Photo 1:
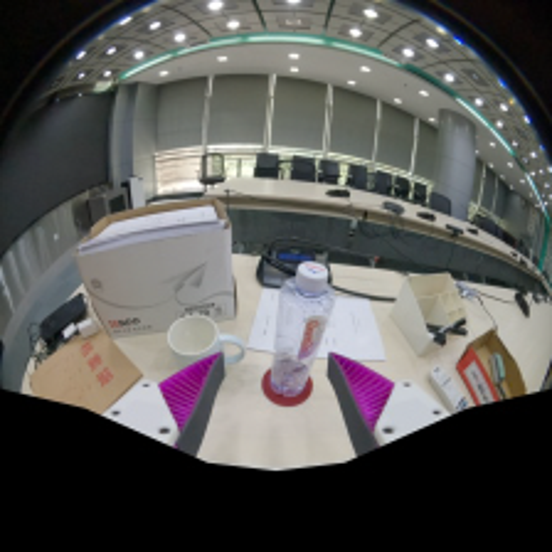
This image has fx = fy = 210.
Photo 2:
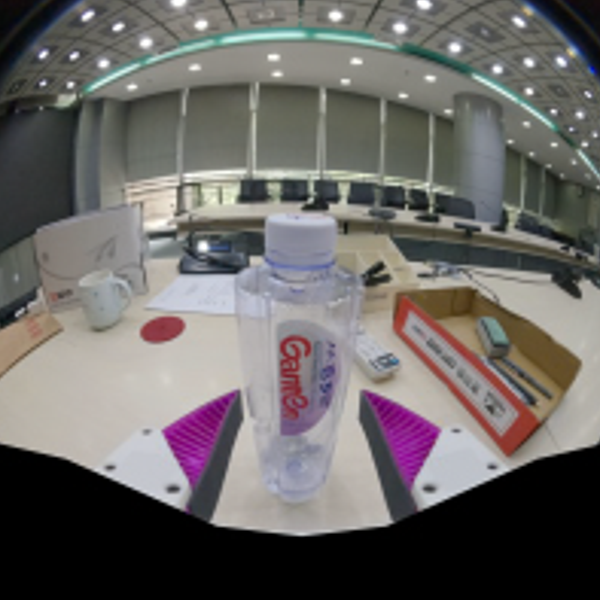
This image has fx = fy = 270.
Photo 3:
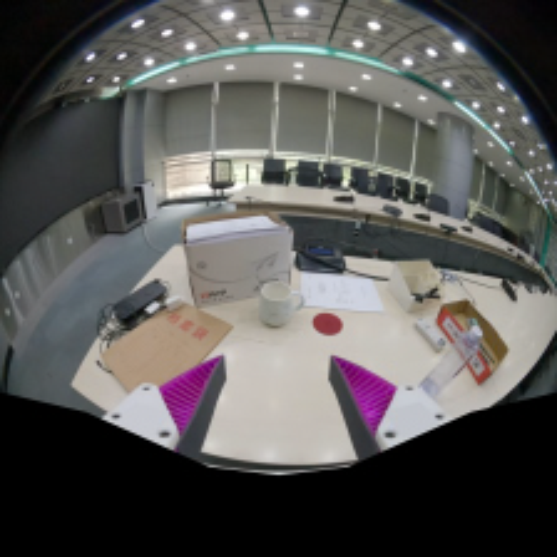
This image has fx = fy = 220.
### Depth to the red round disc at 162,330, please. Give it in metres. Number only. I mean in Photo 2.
0.44

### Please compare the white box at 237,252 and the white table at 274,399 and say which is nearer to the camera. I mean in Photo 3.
white table

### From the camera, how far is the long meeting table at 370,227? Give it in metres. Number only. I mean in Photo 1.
1.87

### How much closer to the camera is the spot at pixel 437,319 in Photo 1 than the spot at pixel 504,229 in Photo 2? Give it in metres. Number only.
1.54

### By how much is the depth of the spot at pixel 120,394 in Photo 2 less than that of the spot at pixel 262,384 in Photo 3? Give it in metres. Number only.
0.16

